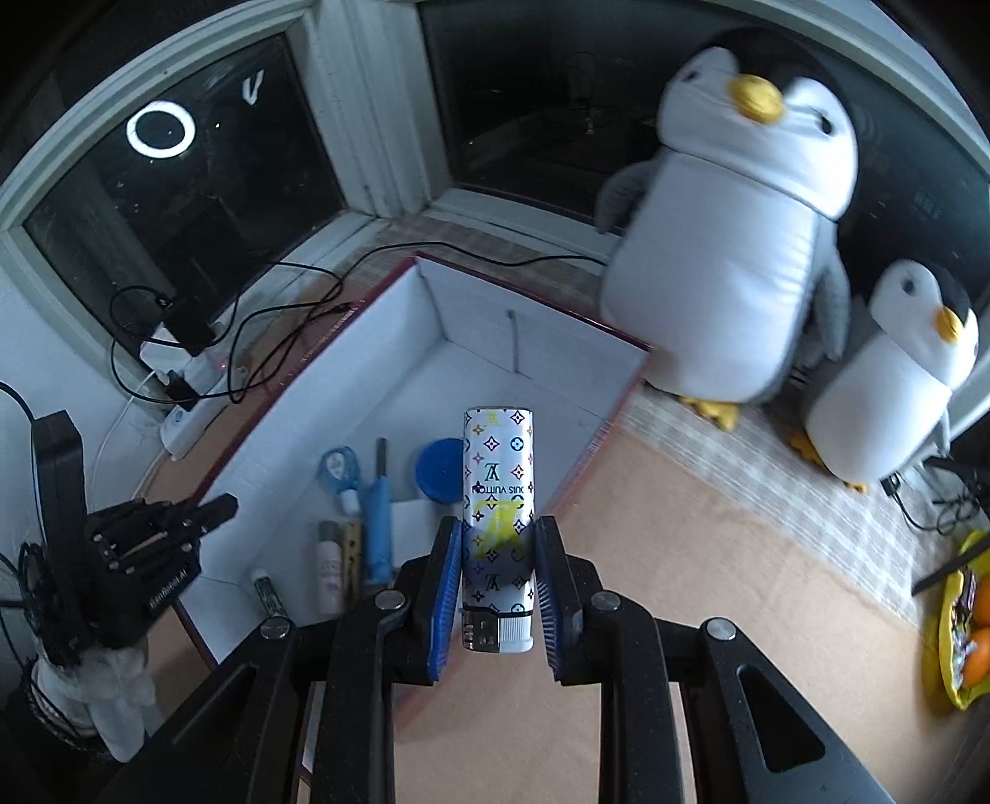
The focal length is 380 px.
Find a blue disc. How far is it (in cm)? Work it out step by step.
Position in the image: (441, 459)
Opposite edges: (437, 502), (440, 439)
Span in pixels = √((440 − 437)² + (502 − 439)²) = 63 px
Actual span ≈ 4.8 cm
Depth = focal length × actual span ÷ span in pixels = 380 × 4.8 ÷ 63 = 29.0 cm
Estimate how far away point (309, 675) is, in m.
0.061
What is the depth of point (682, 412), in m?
0.298
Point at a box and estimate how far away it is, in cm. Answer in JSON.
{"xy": [441, 341], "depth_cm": 35.1}
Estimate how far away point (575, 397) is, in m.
0.299
